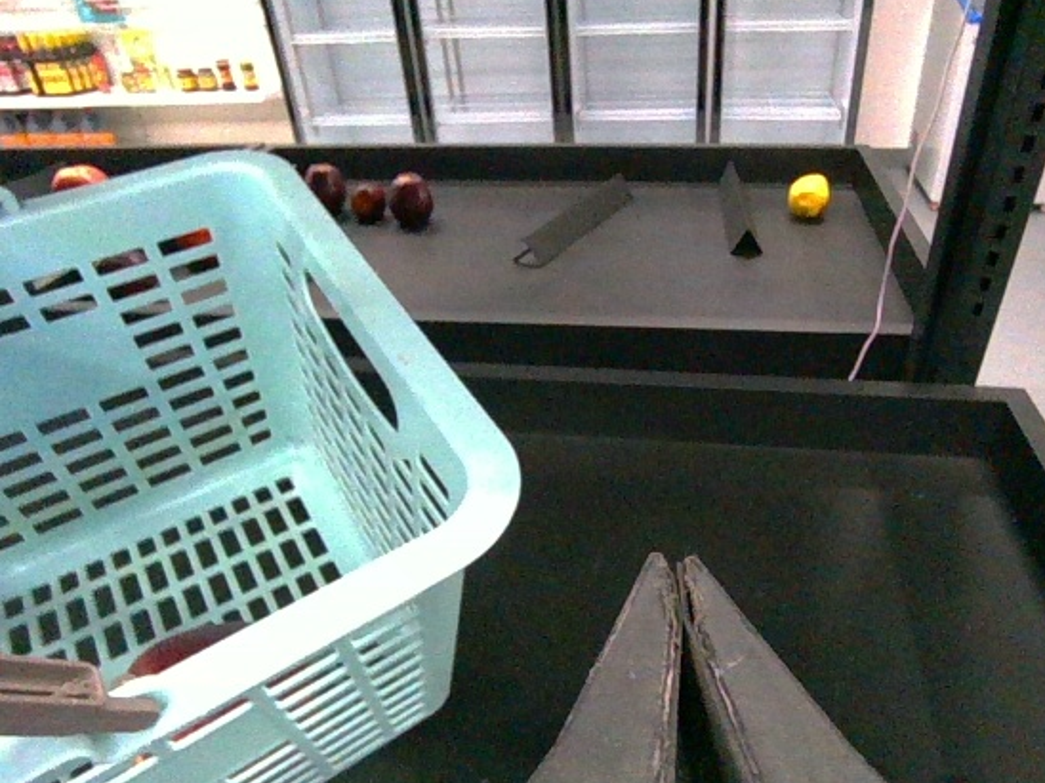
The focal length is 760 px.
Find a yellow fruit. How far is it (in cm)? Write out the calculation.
Pixel: (811, 197)
Endpoints: (808, 174), (808, 221)
Apparent size = 221 - 174 = 47 px
Physical size ≈ 8.4 cm
Distance = focal length × physical size / apparent size = 760 × 8.4 / 47 = 135.8 cm
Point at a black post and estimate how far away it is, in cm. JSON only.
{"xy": [1002, 159], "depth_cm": 63.7}
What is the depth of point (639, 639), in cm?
8.0
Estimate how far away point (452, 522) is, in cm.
24.0
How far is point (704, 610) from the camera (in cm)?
8.5
